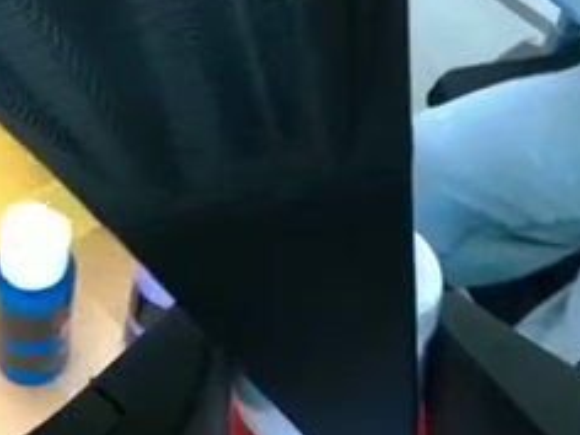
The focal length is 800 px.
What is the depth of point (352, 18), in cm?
6.0
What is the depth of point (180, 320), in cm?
9.3
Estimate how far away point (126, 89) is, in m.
0.066
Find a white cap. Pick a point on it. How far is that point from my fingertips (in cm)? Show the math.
Where the fingertips would meet: pixel (324, 321), depth ~ 11.0 cm
White cap: pixel (33, 227), depth ~ 30.2 cm
Ahead = object depth - fingertip depth = 30.2 - 11.0 = 19.2 cm
Right of the fingertips ~ -9.3 cm
Down from the fingertips ~ -0.2 cm
Distance = sqrt(ahead**2 + right**2 + down**2) = sqrt(19.2**2 + (-9.3)**2 + (-0.2)**2) = 21.3 cm
